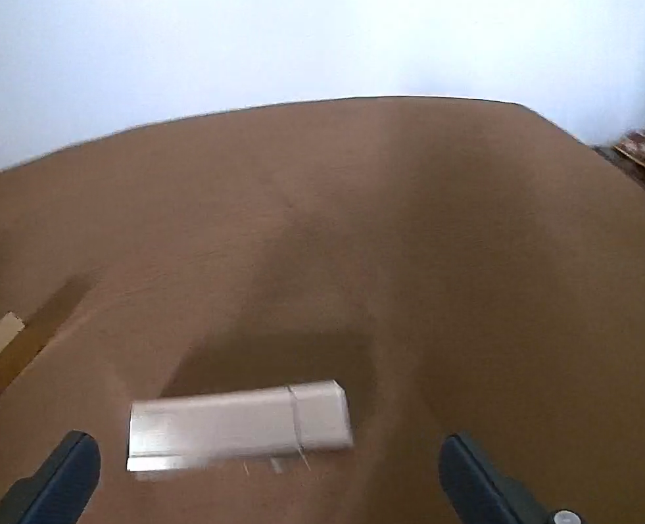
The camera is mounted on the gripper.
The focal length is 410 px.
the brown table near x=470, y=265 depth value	276 mm
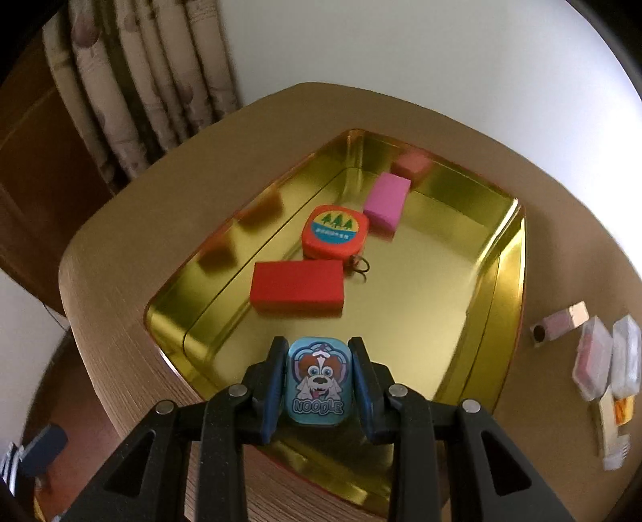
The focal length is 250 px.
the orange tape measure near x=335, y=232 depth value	167 mm
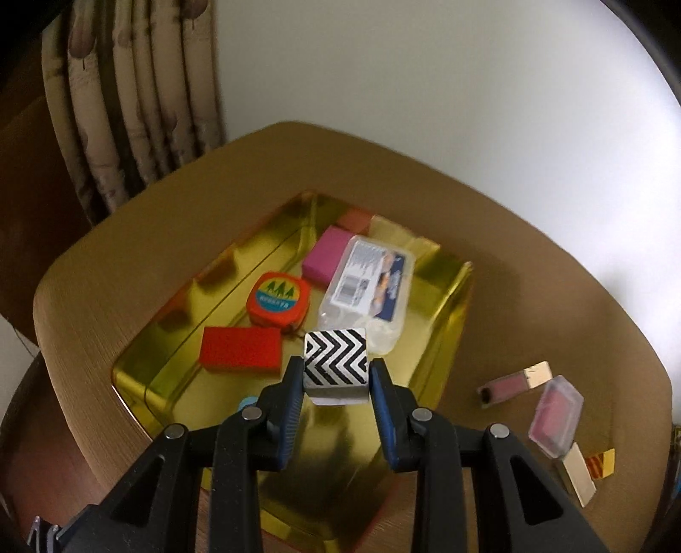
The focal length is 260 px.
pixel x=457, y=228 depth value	315 mm
